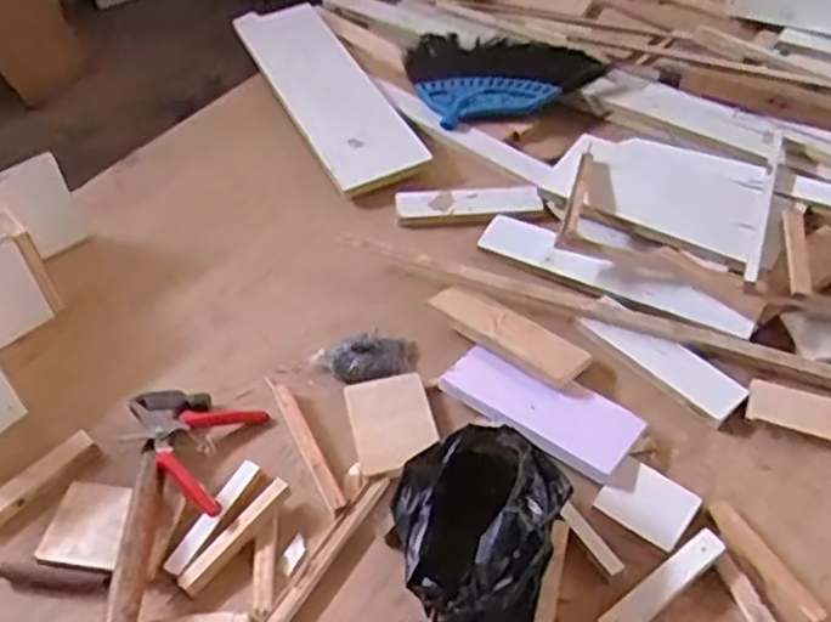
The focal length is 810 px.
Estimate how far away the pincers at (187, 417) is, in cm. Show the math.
Edges: (121, 438), (270, 416)
Physical span ≈ 17.0 cm
Span in pixels = √((270 − 121)² + (438 − 416)²) = 151 px
Depth = focal length × physical span / span in pixels = 810 × 17.0 / 151 = 91.2 cm
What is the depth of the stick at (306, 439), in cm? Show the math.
Edges: (269, 379), (337, 514)
Physical span ≈ 17.1 cm
Span in pixels = √((337 − 269)² + (514 − 379)²) = 151 px
Depth = focal length × physical span / span in pixels = 810 × 17.1 / 151 = 91.7 cm
